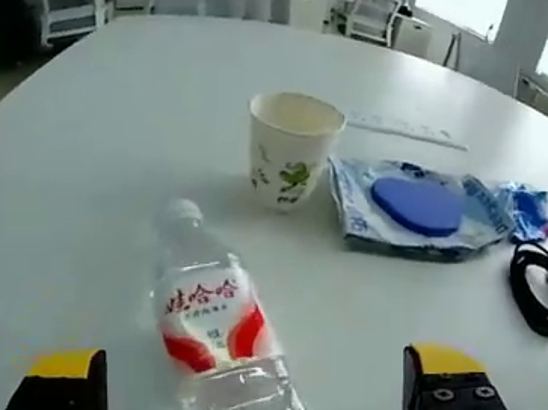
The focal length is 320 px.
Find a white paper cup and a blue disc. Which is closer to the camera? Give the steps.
White paper cup: pixel (281, 178), depth ≈ 23.0 cm
Blue disc: pixel (421, 207), depth ≈ 27.5 cm
Compare the depths: 23.0 < 27.5
Closer to the camera: white paper cup
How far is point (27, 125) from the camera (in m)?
0.308
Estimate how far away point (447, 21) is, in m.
2.694
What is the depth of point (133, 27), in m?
0.649
